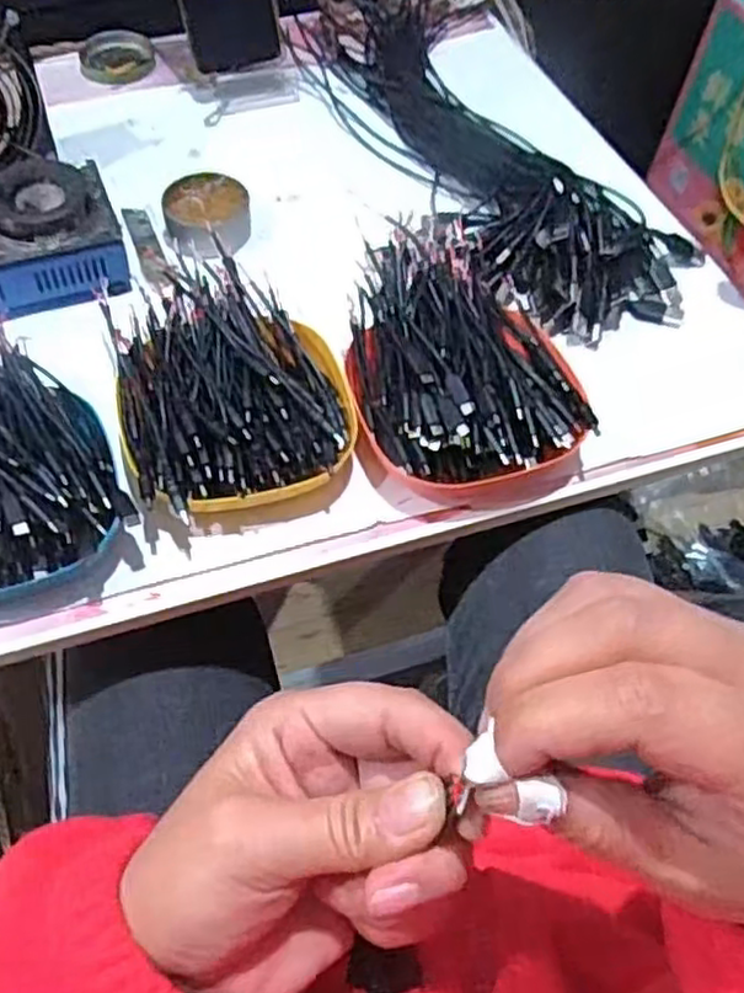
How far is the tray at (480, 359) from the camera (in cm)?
51.8
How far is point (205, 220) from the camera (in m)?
0.610
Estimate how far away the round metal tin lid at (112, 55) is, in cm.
75.3
